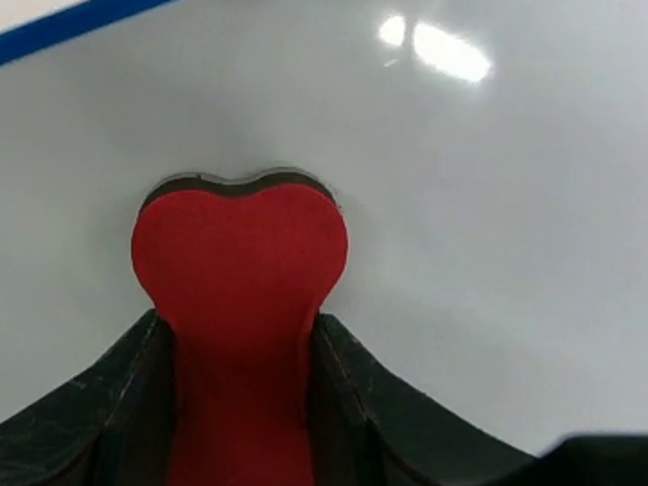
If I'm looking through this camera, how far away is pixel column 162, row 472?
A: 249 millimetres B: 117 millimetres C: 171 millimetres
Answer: B
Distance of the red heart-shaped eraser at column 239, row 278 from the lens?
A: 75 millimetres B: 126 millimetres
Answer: B
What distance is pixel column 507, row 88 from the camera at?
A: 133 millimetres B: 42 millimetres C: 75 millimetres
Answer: A
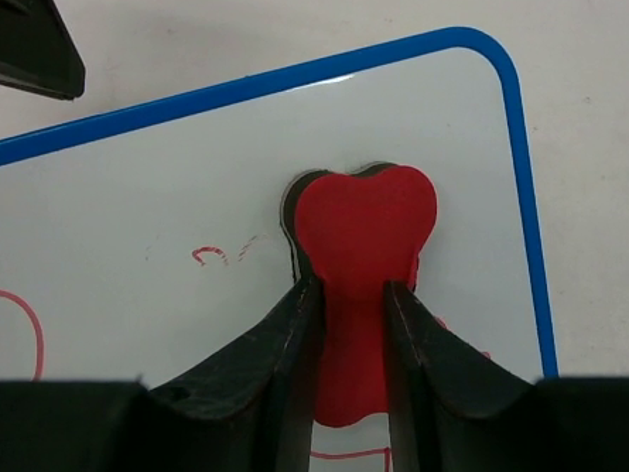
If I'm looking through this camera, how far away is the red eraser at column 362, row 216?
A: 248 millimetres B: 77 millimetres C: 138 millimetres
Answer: C
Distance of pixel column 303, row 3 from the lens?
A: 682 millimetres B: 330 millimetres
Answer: B
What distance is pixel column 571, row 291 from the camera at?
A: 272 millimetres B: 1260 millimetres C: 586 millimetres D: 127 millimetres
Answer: A
